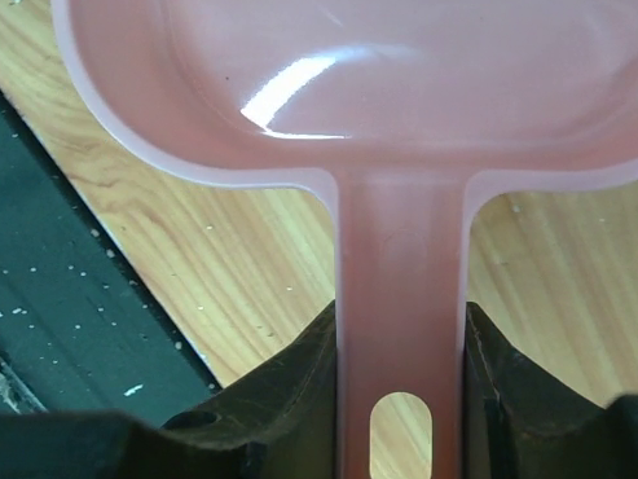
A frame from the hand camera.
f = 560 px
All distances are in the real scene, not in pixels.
<question>how far is it point column 316, row 361 to point column 117, row 325
A rough figure will do.</question>
<answer>0.12 metres</answer>
<question>Please tell me the depth of point column 210, row 367 as seen from the camera. A rough figure will do.</question>
<answer>0.20 metres</answer>
<question>Let me know the depth of point column 515, row 99. A rough figure will do.</question>
<answer>0.13 metres</answer>
